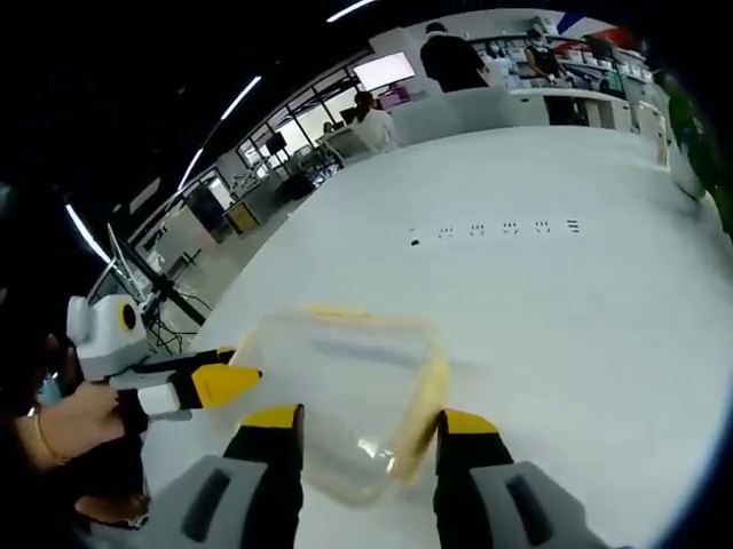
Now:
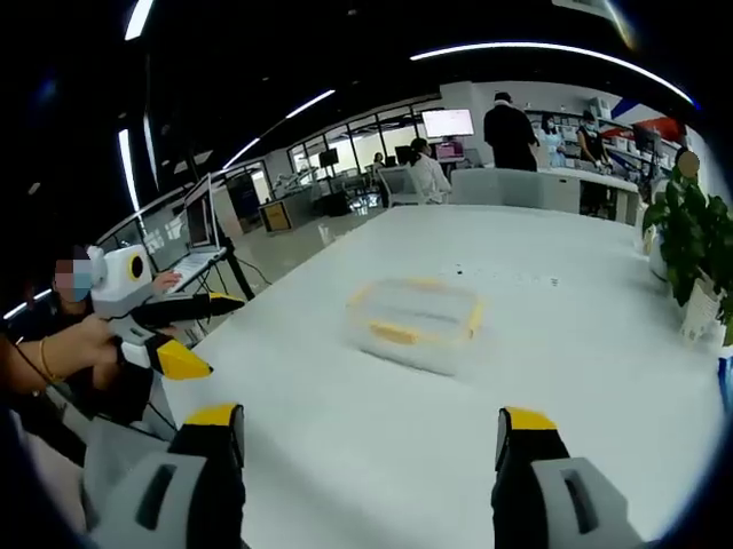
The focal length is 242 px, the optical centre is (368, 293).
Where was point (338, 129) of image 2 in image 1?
[279, 113]
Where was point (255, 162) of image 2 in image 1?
[209, 172]
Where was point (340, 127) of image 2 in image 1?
[281, 110]
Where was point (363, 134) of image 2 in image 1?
[306, 110]
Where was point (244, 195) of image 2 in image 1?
[207, 207]
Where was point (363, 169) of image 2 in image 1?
[315, 143]
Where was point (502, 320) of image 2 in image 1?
[500, 329]
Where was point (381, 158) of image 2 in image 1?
[331, 126]
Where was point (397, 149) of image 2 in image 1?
[343, 113]
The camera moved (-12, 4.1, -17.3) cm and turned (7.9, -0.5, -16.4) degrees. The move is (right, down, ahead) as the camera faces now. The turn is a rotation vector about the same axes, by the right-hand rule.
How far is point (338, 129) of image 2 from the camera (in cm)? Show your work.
Same point in image 1: (279, 113)
Lens distortion: too large to triangulate
Depth by eye: about 502.1 cm
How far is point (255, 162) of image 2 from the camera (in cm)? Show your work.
Same point in image 1: (209, 172)
Lens distortion: too large to triangulate
Depth by eye: about 530.5 cm
